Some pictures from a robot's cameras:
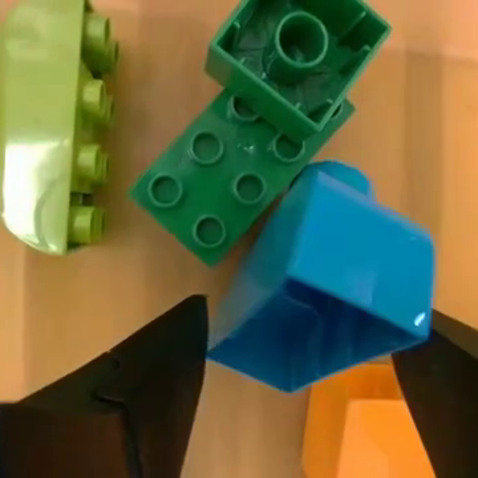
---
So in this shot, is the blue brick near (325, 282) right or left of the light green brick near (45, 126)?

right

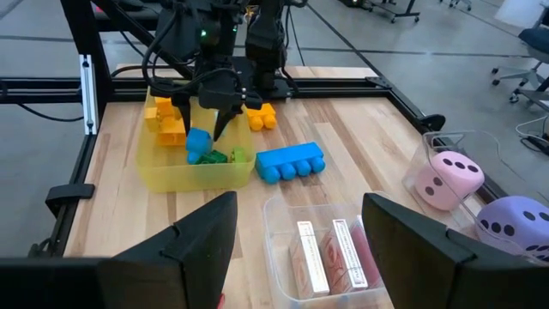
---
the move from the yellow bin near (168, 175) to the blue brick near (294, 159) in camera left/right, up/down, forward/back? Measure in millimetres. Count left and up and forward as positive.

[-199, +22, +91]

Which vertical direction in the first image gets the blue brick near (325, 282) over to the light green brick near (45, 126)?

up

